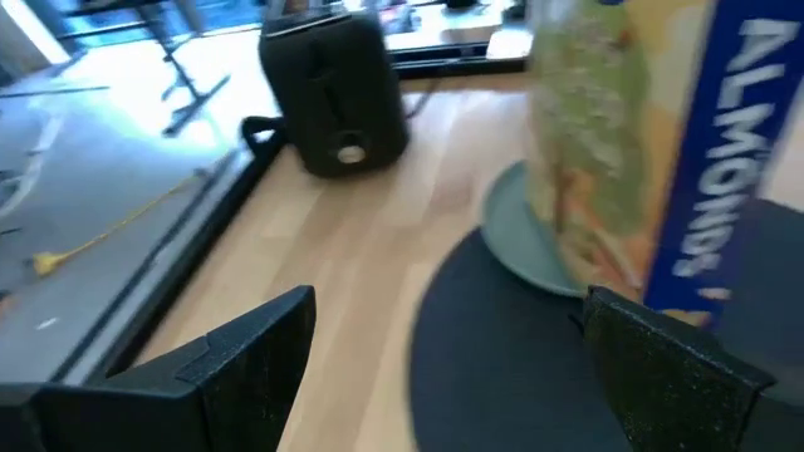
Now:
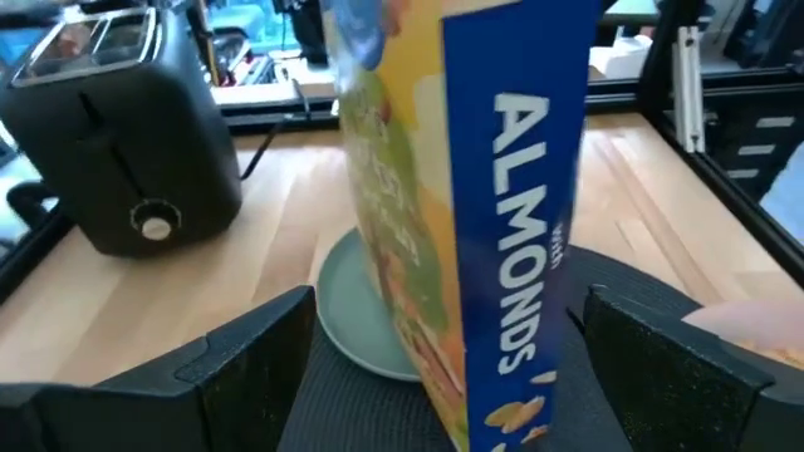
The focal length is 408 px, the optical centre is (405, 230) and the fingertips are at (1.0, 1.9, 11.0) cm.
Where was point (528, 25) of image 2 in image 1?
out of view
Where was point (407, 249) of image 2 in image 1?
[606, 164]
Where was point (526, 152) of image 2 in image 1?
[763, 72]
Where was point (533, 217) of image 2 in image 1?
[753, 132]
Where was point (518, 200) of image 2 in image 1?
[740, 115]
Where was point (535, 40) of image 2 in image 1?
out of view
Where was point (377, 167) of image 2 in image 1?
[591, 92]
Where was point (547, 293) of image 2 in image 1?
[739, 204]
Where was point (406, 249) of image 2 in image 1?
[605, 164]
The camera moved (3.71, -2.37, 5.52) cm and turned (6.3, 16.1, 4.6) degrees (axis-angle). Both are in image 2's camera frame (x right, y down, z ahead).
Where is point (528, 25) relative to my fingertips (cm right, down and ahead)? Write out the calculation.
Match in image 1: out of view, so can't triangulate
Estimated depth ≈ 10.2 cm
Right of the camera = (x - centre x) * depth / focal length = (528 - 405) * 10.2 / 408 = 3.1 cm
Down from the camera = (y - centre y) * depth / focal length = (25 - 230) * 10.2 / 408 = -5.1 cm
From the fingertips = (right, down, depth) - fingertips = (3.1, -5.1, 10.2) - (1.0, 1.9, 11.0) = (2.1, -7.0, -0.8) cm
Would the fingertips close on that exact spot? no
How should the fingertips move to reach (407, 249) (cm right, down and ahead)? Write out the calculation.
Match in image 1: (606, 164)
Lens distortion: small
Corrected for the turn = (606, 164) rotated by (-6.3, -16.1, -4.6) degrees = (473, 203)
Shift in x = 473 - 407 = 66 px
Pixels from centre = 473 - 405 = 68 px
Depth = (focal length * move right - pixels from centre * move ahead) / shift = (408 * 3.71 - 68 * 5.52) / 66 = (1513.68 - 375.36) / 66 = 1138.32 / 66 = 17.2 cm
Right of the camera = (x - centre x) * depth / focal length = (407 - 405) * 17.2 / 408 = 0.1 cm
Down from the camera = (y - centre y) * depth / focal length = (249 - 230) * 17.2 / 408 = 0.8 cm
From the fingertips = (right, down, depth) - fingertips = (0.1, 0.8, 17.2) - (1.0, 1.9, 11.0) = (-0.9, -1.1, 6.2) cm
Would the fingertips close on that exact spot? no
